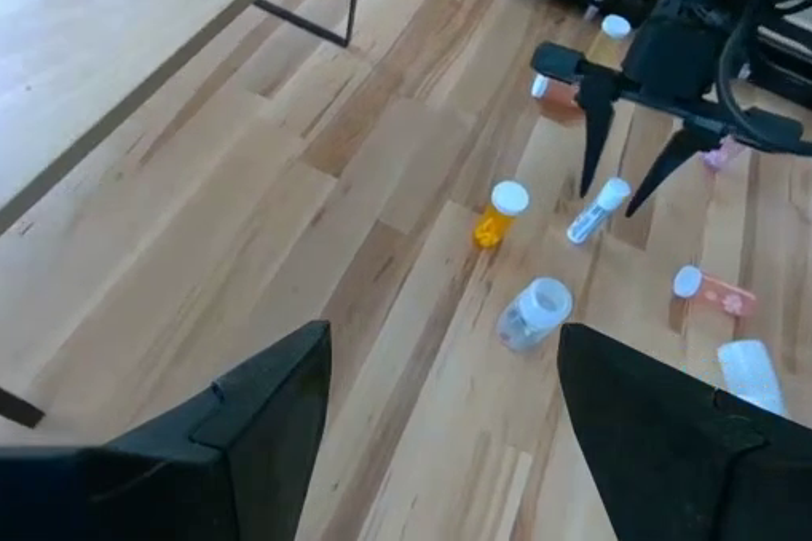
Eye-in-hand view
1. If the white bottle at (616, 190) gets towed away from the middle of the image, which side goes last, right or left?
left
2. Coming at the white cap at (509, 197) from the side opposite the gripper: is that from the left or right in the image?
right
